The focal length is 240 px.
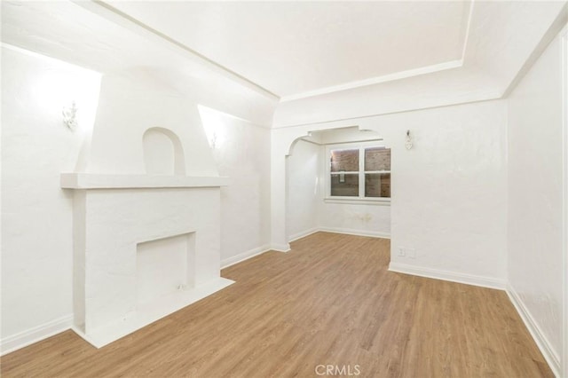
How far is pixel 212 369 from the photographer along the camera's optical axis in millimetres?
1726

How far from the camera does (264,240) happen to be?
4637 mm

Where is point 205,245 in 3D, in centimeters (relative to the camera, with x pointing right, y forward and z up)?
(-102, 315, -73)

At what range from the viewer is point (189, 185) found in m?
2.90

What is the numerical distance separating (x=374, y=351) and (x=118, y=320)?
2294mm

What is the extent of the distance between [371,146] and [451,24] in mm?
3919

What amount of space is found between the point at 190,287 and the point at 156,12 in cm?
287

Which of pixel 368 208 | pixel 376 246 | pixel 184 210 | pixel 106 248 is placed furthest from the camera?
pixel 368 208

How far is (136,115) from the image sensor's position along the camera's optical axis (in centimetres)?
247

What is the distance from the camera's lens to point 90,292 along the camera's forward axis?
2131 millimetres

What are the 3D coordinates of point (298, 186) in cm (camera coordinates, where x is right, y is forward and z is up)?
(35, 584, 5)

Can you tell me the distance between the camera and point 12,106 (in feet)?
6.30

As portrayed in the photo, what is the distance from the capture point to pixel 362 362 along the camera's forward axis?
5.85ft

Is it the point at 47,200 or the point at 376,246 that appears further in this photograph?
the point at 376,246

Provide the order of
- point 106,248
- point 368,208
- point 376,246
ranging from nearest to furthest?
point 106,248 → point 376,246 → point 368,208

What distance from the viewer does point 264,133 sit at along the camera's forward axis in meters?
4.62

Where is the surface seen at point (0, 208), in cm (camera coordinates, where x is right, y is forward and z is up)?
(-218, 187, -15)

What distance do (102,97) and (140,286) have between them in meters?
1.94

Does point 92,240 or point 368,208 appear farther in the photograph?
point 368,208

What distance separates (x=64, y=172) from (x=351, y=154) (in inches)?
222

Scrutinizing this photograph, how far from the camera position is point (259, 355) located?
187cm

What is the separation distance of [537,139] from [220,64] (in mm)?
3190

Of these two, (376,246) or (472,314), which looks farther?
(376,246)
